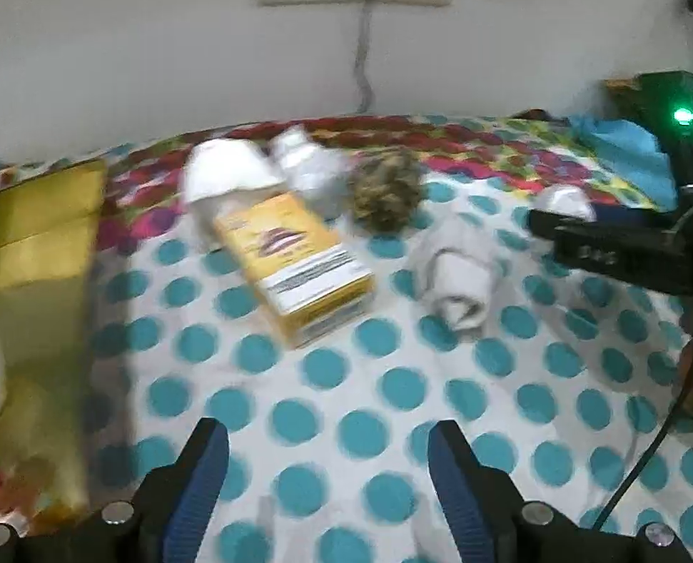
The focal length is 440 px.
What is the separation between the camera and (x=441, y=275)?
22.5cm

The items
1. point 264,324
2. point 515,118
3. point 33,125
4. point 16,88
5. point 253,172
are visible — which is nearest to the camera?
point 264,324

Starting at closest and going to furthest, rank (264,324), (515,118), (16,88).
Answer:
1. (264,324)
2. (16,88)
3. (515,118)

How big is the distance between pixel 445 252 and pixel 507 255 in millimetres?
75

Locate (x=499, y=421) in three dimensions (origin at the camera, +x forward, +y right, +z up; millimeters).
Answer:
(202, 78, -69)

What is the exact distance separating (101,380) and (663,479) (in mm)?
314

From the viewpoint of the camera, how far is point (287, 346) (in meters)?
0.23

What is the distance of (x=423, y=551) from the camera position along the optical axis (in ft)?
0.52

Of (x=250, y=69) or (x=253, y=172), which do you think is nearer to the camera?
(x=253, y=172)

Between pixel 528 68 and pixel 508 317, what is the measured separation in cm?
30.6

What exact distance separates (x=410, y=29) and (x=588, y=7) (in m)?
0.21

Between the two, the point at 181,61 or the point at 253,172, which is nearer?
the point at 253,172

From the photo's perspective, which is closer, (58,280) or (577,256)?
(577,256)

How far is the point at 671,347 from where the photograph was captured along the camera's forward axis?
0.23m

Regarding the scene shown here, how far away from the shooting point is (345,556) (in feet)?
0.52

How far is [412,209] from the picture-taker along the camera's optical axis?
0.27 metres

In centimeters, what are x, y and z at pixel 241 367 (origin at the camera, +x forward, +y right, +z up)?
(21.8, -5.4, -4.4)

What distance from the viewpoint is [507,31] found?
36.4 cm

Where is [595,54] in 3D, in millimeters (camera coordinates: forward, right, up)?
(388, 281, 259)

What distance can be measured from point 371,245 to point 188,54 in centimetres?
24.1

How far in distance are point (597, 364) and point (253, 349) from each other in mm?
199

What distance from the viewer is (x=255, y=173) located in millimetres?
262

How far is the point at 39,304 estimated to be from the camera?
23.6 centimetres
